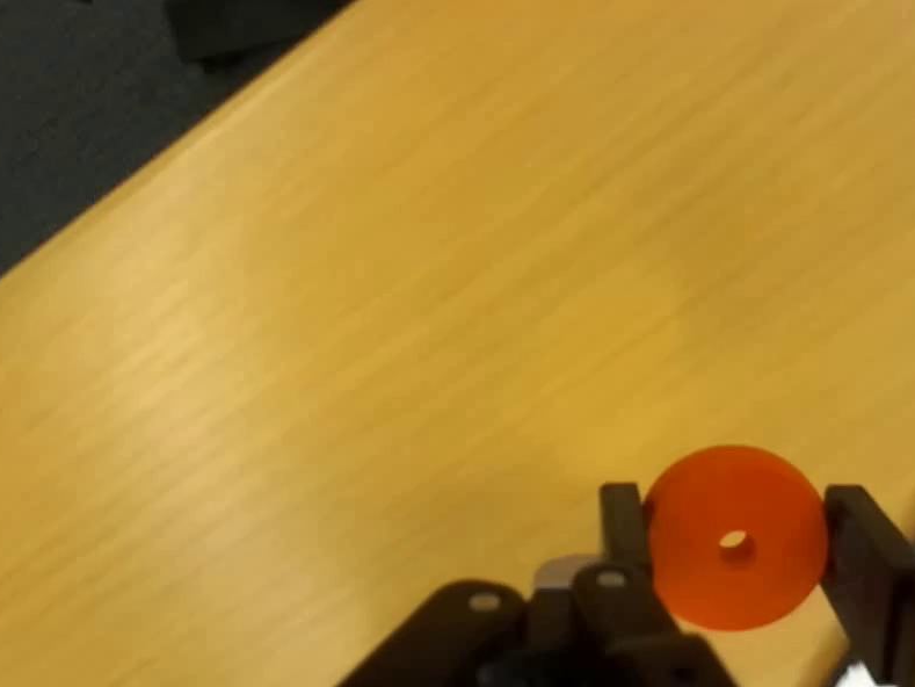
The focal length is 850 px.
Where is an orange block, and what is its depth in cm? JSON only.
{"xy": [734, 493], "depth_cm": 16.4}
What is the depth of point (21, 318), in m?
0.21
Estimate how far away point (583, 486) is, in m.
0.24
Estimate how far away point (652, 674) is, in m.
0.10
